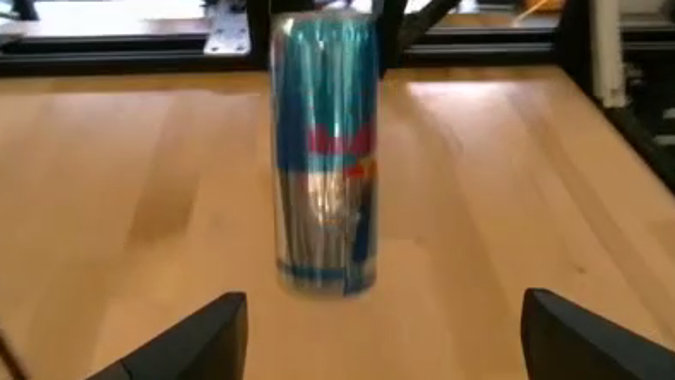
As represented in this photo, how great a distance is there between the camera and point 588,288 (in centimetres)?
40.8

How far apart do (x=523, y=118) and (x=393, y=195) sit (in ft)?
0.67

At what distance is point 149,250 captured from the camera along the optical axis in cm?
42.5

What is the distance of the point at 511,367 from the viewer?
0.35 metres

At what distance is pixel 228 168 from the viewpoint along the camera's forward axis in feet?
1.69

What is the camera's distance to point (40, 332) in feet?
1.18

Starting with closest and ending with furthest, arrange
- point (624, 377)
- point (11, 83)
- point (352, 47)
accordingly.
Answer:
point (624, 377)
point (352, 47)
point (11, 83)

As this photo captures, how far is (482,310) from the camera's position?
38.7 cm

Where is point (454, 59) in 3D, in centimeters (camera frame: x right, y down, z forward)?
(14.4, -16.1, 69.7)

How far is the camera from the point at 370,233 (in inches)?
10.47

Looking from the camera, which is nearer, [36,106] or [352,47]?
[352,47]

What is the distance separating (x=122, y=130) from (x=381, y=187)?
0.894 ft

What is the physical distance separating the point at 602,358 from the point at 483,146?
0.50 meters

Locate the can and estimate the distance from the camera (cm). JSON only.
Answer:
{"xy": [329, 153], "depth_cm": 24.5}

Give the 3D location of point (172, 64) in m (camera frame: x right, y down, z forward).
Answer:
(-0.198, -0.150, 0.664)

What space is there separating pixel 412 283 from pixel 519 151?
8.56 inches

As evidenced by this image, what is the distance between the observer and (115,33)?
71.6 centimetres

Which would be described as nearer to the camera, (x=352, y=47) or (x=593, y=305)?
(x=352, y=47)
